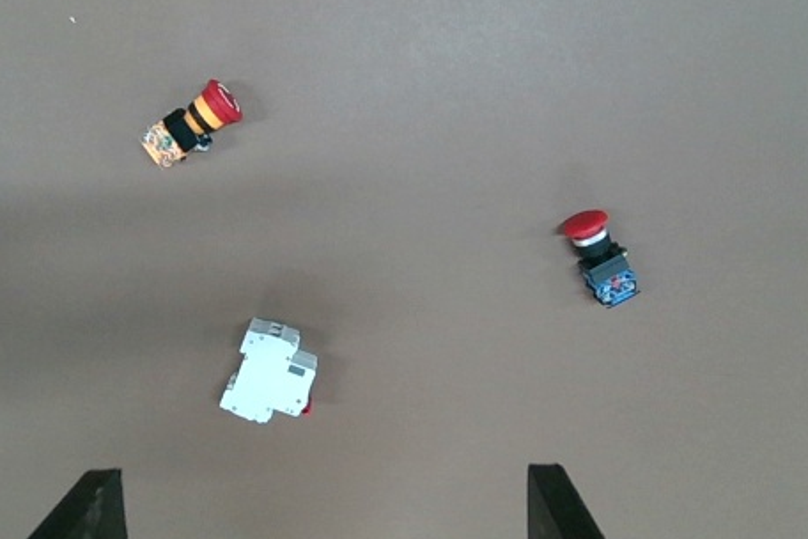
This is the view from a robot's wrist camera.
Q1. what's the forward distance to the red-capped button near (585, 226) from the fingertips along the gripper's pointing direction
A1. 0.403 m

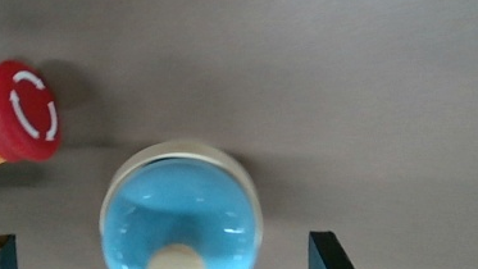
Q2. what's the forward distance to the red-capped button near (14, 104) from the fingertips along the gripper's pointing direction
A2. 0.013 m

